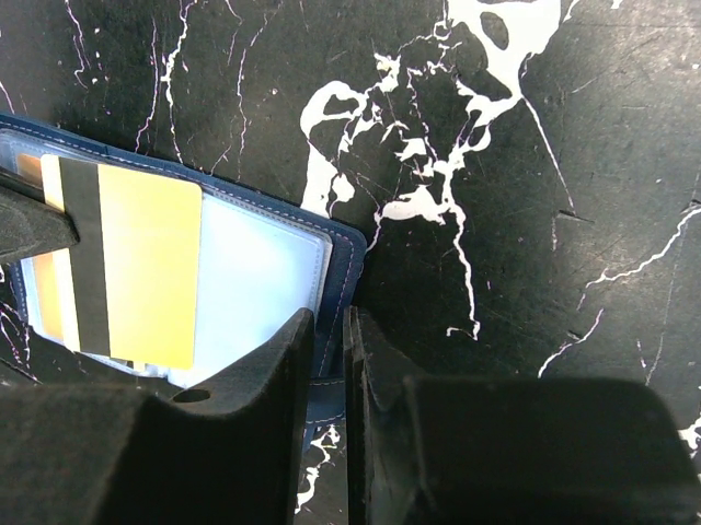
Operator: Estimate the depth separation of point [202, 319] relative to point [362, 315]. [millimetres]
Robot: Around 37 millimetres.
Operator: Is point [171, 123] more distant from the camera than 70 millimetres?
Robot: Yes.
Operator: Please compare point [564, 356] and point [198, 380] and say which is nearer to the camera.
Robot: Point [564, 356].
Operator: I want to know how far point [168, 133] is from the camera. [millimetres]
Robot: Around 151 millimetres.
